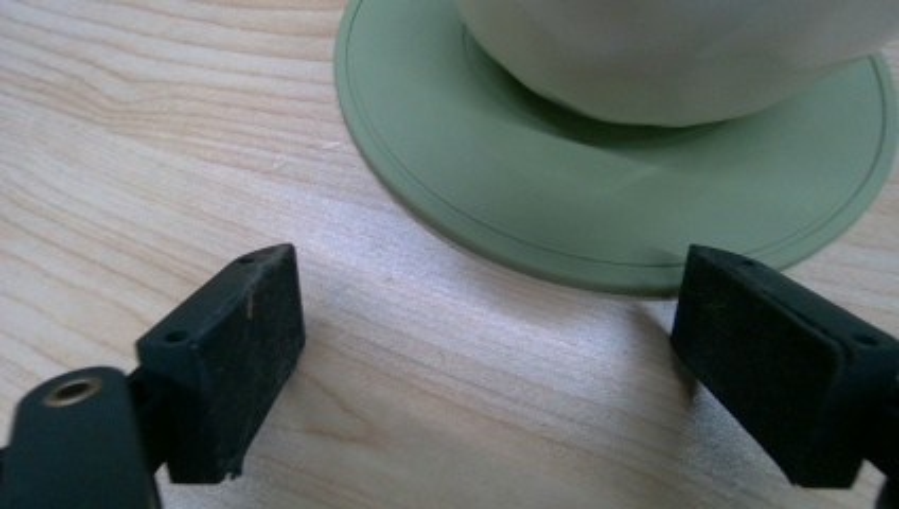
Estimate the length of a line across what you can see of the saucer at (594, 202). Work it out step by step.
Real size ≈ 13.6 cm
Opposite edges: (347, 124), (881, 190)
Size in the image = √((881 - 347)² + (190 - 124)²) = 538 px
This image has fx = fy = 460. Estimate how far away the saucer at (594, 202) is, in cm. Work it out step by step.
Distance from the camera = focal length · real size / size in the image = 460 · 13.6 / 538 = 11.6 cm
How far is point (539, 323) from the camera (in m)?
0.102
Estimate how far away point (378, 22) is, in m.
0.142
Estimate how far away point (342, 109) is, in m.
0.127
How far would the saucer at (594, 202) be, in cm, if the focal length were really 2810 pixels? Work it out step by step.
Distance from the camera = focal length · real size / size in the image = 2810 · 13.6 / 538 = 71.0 cm
